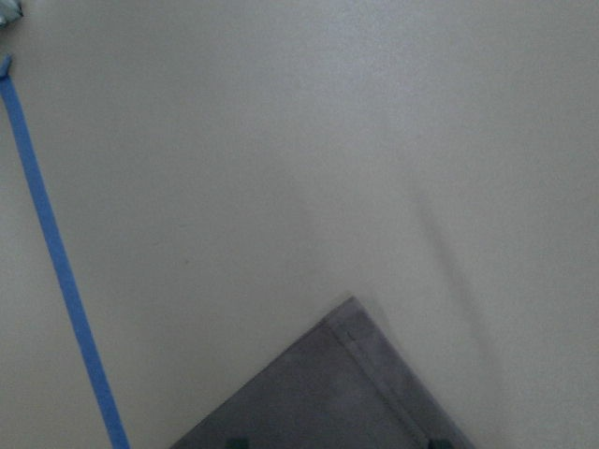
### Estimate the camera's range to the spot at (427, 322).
23.3 cm.

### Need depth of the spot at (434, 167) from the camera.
24.1 cm.

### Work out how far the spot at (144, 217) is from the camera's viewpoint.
25.8 cm.

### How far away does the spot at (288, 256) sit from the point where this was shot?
24.5 cm.

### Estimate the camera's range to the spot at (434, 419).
22.3 cm.

